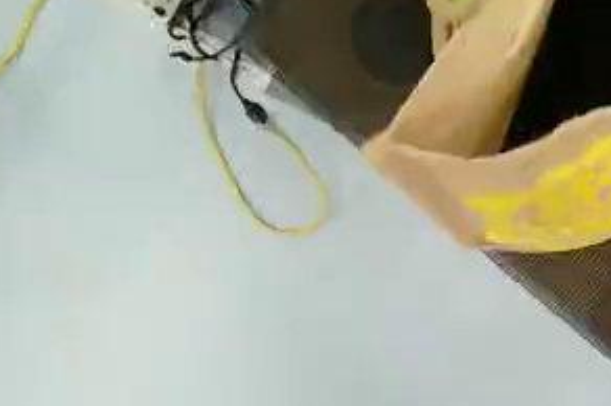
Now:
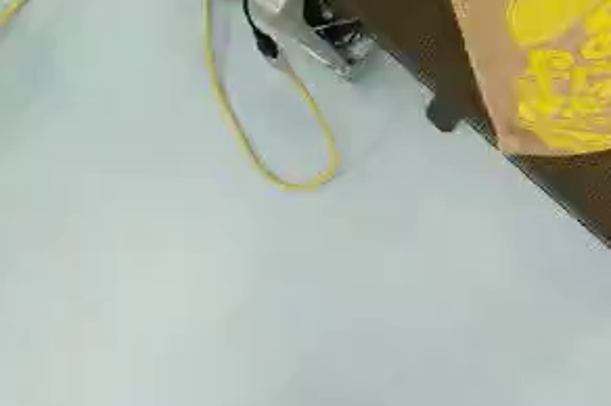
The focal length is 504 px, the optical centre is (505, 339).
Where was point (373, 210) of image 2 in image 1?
[364, 254]
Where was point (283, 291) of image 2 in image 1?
[276, 334]
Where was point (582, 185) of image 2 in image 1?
[552, 277]
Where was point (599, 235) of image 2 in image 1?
[572, 324]
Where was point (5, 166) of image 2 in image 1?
[2, 212]
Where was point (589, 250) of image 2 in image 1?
hidden
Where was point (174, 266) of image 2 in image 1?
[169, 310]
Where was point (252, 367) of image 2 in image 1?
out of view
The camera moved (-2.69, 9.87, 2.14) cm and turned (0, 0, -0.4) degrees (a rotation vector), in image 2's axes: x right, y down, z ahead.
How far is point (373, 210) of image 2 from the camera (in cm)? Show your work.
Match in image 1: (364, 254)
Lens distortion: small
With the camera's turn undone = (364, 254) rotated by (0, 0, 0.4) degrees = (365, 253)
Shift in y = 253 - 210 = 43 px
Pixels from centre = 253 - 339 = -86 px
Depth = (focal length * move down - pixels from centre * move ahead) / shift = (504 * 9.87 - (-86) * 2.14) / 43 = (4974.48 - (-184.04)) / 43 = 5158.52 / 43 = 120.0 cm
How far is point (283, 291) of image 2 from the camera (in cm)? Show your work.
Match in image 1: (276, 334)
Lens distortion: small
With the camera's turn undone = (276, 334) rotated by (0, 0, 0.4) degrees = (276, 332)
Shift in y = 332 - 291 = 41 px
Pixels from centre = 332 - 339 = -7 px
Depth = (focal length * move down - pixels from centre * move ahead) / shift = (504 * 9.87 - (-7) * 2.14) / 41 = (4974.48 - (-14.98)) / 41 = 4989.46 / 41 = 121.7 cm
